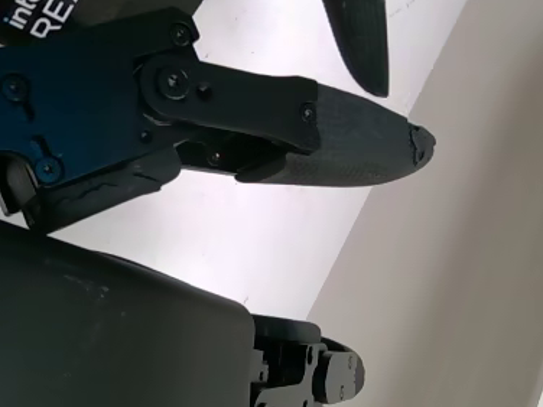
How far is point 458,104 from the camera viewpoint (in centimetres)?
106.1

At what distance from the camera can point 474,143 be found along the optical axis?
1.06m

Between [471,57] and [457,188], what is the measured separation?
0.27m

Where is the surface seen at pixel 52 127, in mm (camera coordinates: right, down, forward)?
(-31, -11, 77)

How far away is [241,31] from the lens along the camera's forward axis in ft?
1.16

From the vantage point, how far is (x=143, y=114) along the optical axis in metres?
0.09

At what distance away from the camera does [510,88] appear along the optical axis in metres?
1.09

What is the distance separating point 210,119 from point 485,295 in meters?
0.93

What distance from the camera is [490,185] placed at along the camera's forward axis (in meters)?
1.03

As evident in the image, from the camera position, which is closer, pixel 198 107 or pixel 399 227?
pixel 198 107

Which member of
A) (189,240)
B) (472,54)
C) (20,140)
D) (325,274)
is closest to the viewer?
(20,140)

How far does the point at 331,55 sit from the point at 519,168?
668mm

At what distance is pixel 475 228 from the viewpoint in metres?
1.00

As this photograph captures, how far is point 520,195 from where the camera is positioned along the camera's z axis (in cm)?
101.3

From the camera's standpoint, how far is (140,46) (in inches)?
3.43

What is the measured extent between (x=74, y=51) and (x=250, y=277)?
43.9 centimetres

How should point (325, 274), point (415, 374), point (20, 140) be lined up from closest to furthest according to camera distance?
1. point (20, 140)
2. point (325, 274)
3. point (415, 374)

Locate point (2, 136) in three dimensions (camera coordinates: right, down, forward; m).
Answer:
(-0.036, -0.009, 0.073)

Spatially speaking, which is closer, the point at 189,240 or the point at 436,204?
the point at 189,240

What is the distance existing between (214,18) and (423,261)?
719mm

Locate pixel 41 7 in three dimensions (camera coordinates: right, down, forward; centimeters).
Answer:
(-8.1, -6.8, 18.7)

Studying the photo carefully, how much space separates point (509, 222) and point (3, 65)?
3.333ft
